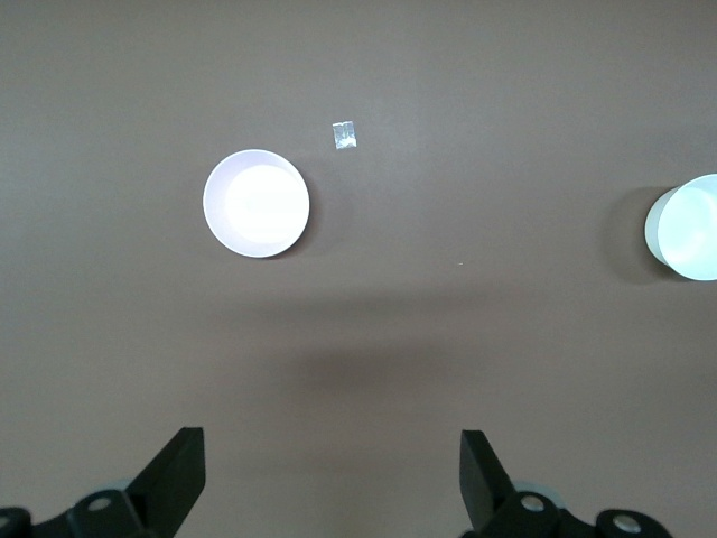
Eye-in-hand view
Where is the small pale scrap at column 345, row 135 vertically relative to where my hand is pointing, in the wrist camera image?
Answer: Up: 19.5 centimetres
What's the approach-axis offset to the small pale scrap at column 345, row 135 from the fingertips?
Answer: About 36.7 centimetres
